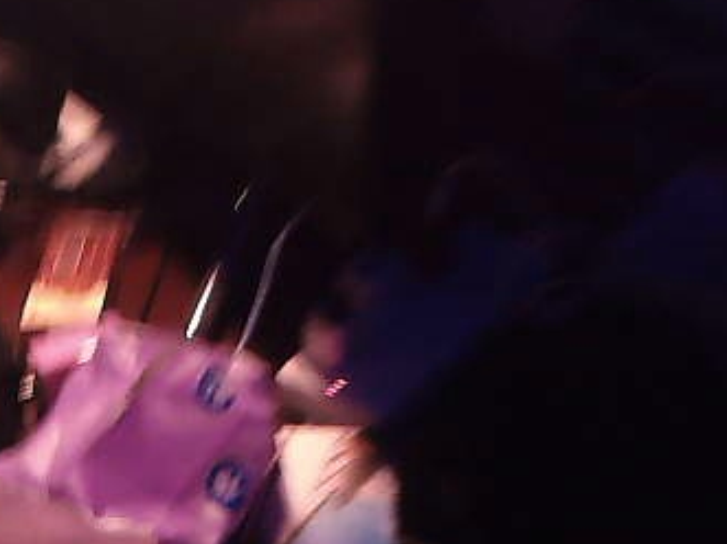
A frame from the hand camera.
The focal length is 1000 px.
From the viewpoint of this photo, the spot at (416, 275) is 629 millimeters away.
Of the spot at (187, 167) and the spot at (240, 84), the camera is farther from the spot at (187, 167).
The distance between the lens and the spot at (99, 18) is 754 millimeters.
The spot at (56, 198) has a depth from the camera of 734 millimeters.
